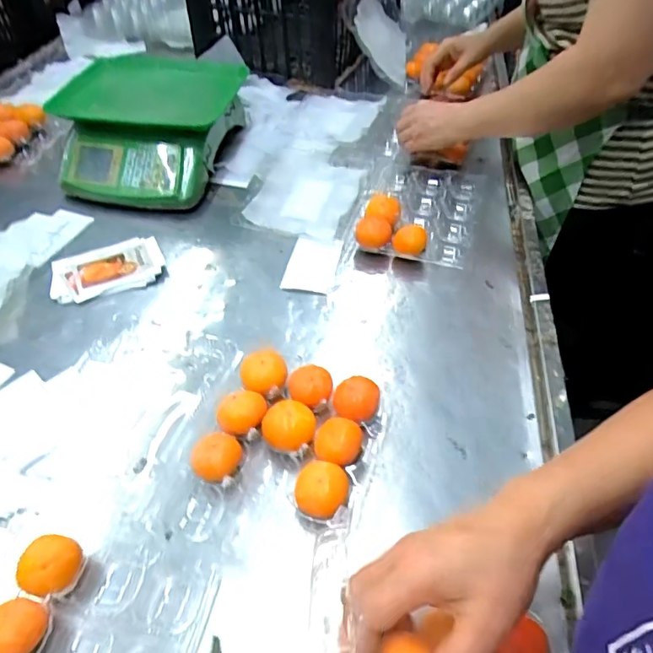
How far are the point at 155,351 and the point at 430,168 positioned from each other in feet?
1.794

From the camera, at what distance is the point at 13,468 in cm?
51.1

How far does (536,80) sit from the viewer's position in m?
0.630

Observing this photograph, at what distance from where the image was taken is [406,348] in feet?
1.982

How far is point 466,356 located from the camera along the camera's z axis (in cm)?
59.0

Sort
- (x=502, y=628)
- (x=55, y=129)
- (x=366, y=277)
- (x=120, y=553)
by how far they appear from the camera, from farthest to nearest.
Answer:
1. (x=55, y=129)
2. (x=366, y=277)
3. (x=120, y=553)
4. (x=502, y=628)

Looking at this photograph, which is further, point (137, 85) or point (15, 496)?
point (137, 85)

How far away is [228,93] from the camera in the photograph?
2.934 ft

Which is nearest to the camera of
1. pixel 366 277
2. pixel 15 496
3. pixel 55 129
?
pixel 15 496

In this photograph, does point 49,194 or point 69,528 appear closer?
point 69,528

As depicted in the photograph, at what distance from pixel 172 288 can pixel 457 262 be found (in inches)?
15.62

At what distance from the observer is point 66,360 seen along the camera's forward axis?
0.608 meters

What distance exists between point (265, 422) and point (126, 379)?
19.0cm

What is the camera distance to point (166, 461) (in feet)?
1.629

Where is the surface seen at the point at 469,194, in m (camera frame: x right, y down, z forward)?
(0.222, -0.205, 0.784)

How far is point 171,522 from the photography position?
467 mm

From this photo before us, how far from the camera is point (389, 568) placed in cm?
31.6

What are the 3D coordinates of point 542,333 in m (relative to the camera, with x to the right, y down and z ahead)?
(0.248, 0.008, 0.580)

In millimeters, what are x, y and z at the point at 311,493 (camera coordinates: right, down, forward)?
(-13, 149, 452)

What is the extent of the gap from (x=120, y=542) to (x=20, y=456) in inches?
6.28

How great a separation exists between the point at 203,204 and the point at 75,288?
0.244 m

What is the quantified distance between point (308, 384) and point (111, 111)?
65.0cm

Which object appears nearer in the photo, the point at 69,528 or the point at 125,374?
the point at 69,528
